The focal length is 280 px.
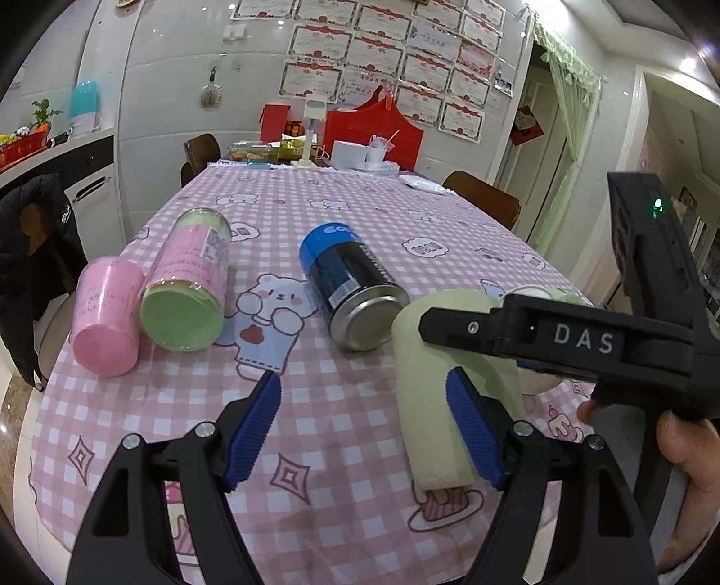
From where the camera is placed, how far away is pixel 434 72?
1.016 m

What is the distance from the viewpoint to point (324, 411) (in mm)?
172

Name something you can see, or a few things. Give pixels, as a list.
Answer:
- pink cup (106, 320)

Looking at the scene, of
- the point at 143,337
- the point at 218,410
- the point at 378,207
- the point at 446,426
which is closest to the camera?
the point at 446,426

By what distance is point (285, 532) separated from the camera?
103mm

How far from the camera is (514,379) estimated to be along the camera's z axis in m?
0.127

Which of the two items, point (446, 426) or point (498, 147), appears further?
point (498, 147)

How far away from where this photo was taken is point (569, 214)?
1.769 metres

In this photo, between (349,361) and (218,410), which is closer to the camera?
(218,410)

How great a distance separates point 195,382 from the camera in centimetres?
16.1

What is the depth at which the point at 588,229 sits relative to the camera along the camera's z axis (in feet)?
5.344

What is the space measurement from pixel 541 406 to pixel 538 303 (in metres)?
0.193

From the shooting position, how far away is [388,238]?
1.399 ft

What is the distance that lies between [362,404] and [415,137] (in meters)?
1.195

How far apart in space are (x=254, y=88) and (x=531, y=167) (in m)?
2.177

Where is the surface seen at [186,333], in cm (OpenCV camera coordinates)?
(-12.4, 2.3, 16.7)

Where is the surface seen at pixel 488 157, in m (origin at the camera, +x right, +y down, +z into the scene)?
(0.759, -0.867, 1.390)

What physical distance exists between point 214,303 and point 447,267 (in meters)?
0.323
